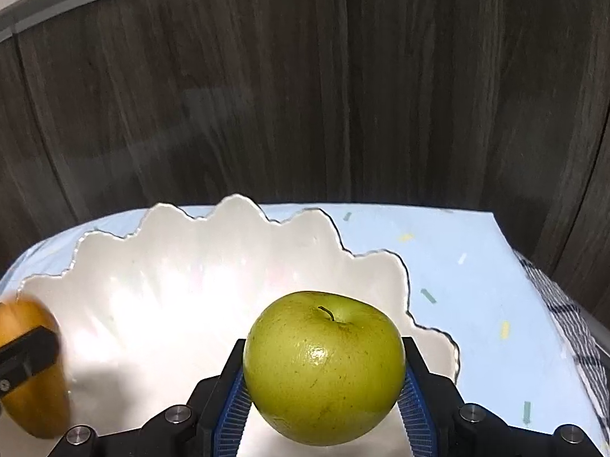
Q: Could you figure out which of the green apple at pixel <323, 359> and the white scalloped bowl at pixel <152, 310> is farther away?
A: The white scalloped bowl.
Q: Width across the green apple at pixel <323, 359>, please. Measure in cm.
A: 4.4 centimeters.
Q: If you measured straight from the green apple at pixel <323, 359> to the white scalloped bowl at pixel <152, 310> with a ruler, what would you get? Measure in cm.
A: 20.5 centimeters.
